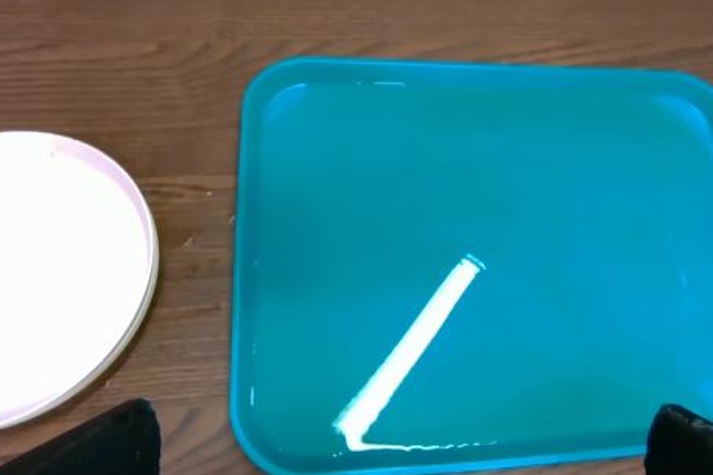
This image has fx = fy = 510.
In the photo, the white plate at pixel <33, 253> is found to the left of the gripper.
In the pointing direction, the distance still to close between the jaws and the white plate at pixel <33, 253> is 216 mm.
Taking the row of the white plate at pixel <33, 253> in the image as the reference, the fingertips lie below it.
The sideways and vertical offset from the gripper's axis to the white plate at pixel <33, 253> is 238 mm to the left and 73 mm down.
